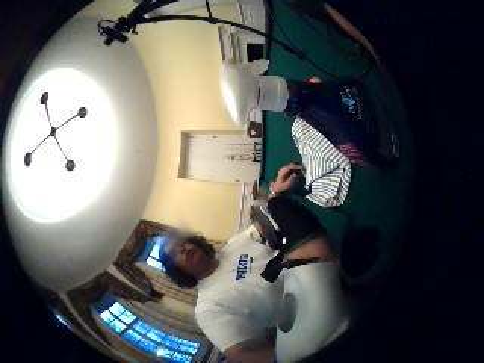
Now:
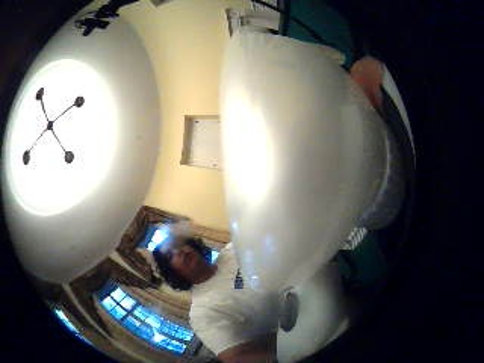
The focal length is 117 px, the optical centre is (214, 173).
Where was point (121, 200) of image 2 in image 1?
[119, 213]
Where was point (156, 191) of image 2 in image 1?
[154, 204]
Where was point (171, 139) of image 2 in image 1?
[169, 154]
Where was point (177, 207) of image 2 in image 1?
[175, 221]
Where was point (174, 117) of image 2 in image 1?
[171, 132]
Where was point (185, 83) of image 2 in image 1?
[182, 100]
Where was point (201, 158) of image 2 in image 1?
[198, 171]
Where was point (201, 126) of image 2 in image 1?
[197, 141]
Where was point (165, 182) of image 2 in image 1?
[163, 195]
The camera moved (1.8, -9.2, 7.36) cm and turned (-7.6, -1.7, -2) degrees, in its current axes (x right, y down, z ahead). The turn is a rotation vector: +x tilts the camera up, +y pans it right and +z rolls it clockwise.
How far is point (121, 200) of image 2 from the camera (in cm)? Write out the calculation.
Same point in image 1: (119, 213)
Lens distortion: too large to triangulate
Depth: about 252.7 cm
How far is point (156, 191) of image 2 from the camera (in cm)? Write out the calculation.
Same point in image 1: (154, 204)
Lens distortion: too large to triangulate
Depth: about 328.4 cm
